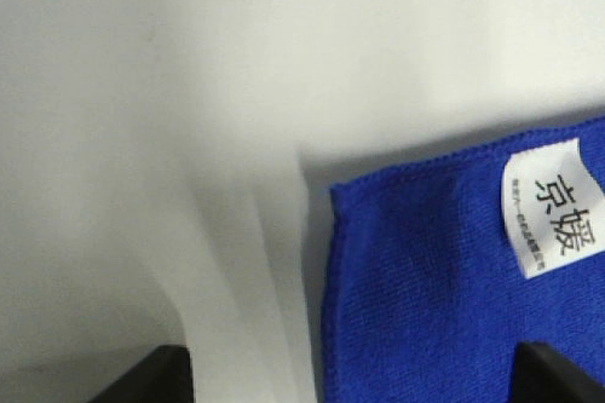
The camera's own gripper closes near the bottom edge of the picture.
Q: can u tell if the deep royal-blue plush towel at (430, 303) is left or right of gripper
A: right
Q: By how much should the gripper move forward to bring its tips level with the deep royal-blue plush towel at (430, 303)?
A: ~2.9 cm
